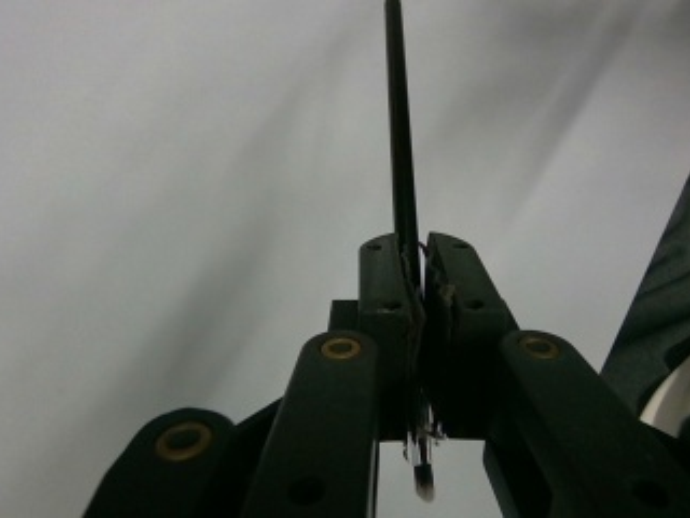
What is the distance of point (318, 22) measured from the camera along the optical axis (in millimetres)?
248

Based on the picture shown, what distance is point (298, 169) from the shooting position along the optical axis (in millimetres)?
234

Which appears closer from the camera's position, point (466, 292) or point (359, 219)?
point (466, 292)

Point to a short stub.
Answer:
[423,478]

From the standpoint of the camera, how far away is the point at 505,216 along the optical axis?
244 millimetres

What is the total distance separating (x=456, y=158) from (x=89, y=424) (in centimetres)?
21.2

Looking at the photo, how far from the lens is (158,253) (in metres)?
0.219

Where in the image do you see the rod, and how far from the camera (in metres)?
[402, 141], 0.112 metres

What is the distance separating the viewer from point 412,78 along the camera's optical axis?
0.819 feet

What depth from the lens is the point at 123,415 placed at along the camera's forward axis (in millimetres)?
206

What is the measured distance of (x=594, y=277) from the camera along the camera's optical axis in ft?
0.802

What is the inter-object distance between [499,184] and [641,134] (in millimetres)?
98

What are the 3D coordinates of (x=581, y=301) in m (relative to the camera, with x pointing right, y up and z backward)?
(0.125, -0.022, -0.241)

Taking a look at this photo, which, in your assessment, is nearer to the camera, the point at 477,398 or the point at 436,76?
the point at 477,398

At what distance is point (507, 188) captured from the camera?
0.808ft

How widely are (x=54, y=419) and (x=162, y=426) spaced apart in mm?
179

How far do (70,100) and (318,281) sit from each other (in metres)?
0.144

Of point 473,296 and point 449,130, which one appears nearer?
point 473,296

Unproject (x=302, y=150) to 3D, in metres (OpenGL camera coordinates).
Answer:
(-0.021, 0.054, -0.236)
